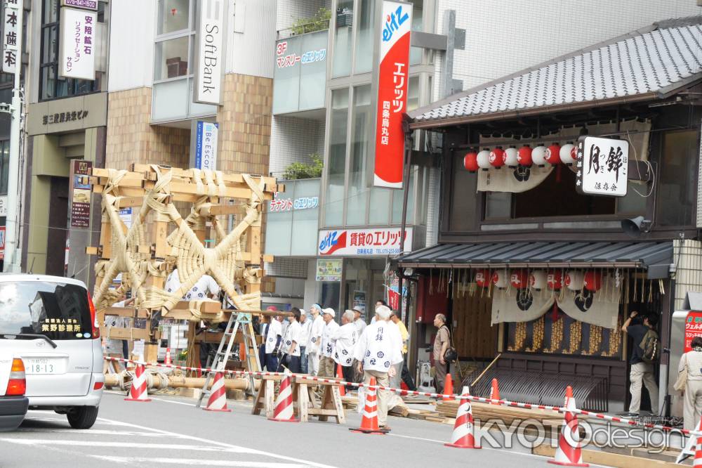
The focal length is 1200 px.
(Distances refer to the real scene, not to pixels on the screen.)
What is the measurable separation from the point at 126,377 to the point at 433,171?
884 centimetres

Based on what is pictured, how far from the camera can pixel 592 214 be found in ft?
80.4

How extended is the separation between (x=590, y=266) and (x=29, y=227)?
28.0 meters

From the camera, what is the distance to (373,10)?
28.8 m

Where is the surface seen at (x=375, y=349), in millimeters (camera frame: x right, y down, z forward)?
(359, 1665, 17328)

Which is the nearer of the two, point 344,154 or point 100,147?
point 344,154

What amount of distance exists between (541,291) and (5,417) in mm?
14234

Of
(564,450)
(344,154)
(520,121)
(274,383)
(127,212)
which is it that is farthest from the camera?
(127,212)

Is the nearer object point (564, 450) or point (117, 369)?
point (564, 450)

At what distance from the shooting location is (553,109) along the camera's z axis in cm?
2261

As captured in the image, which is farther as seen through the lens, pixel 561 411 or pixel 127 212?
pixel 127 212

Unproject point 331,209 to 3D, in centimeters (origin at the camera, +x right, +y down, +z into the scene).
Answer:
(-48, -61, 2959)

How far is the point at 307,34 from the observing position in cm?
3138

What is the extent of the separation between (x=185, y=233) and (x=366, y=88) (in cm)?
880

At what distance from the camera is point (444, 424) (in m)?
20.2

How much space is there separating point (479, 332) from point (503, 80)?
5736 mm

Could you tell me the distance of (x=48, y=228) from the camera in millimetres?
44500

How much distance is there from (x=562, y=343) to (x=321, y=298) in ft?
30.0

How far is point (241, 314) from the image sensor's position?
2148cm

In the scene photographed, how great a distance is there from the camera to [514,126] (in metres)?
25.0

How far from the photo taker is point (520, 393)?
2408 cm

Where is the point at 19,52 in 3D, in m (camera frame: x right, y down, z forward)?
(-9.74, -5.33, 35.28)

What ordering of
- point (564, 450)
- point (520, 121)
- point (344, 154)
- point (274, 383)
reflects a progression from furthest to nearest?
point (344, 154)
point (520, 121)
point (274, 383)
point (564, 450)
